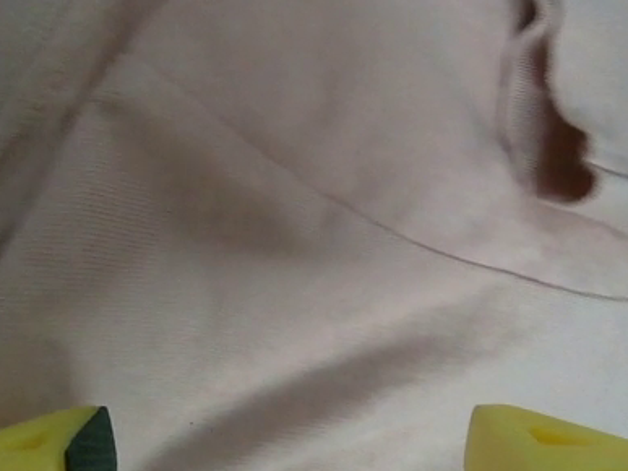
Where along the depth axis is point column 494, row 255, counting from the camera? about 6.0 in
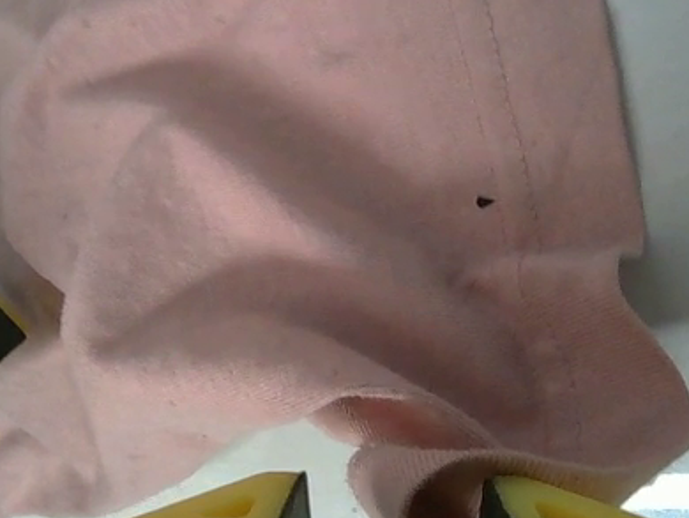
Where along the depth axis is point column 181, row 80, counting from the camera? about 6.4 in
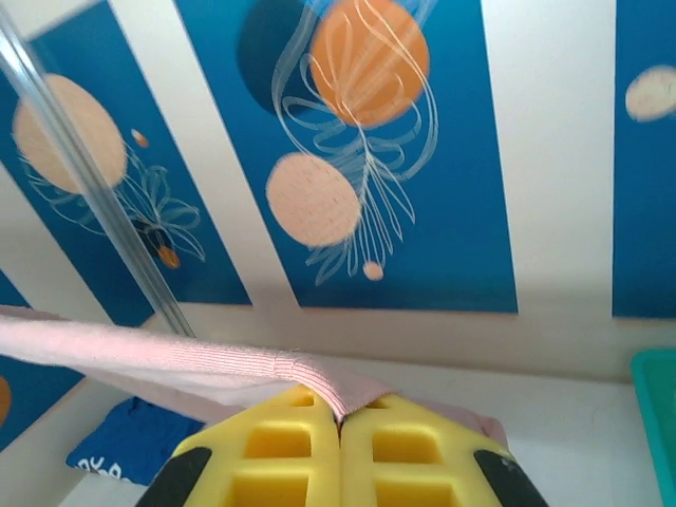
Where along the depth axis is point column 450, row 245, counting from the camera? about 24.9 in
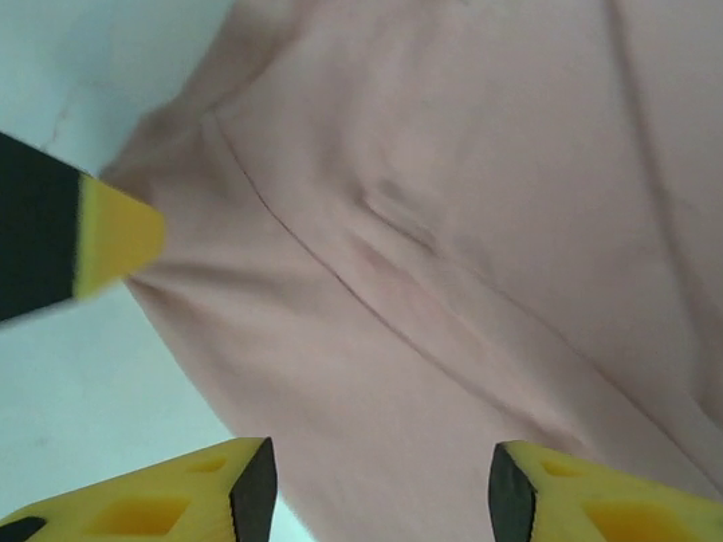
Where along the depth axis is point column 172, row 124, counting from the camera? about 10.1 in
